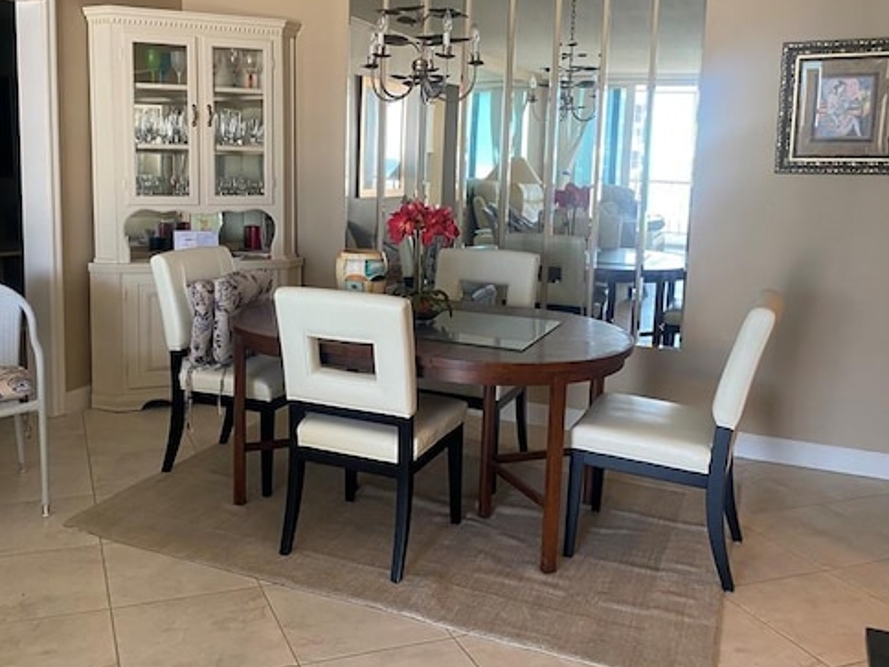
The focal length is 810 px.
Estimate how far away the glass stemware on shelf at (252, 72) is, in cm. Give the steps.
Opposite edges: (253, 50), (252, 90)
Physical size ≈ 21.6 cm
Apparent size = √((253 - 252)² + (90 - 50)²) = 40 px
Depth = focal length × physical size / apparent size = 810 × 21.6 / 40 = 437.4 cm
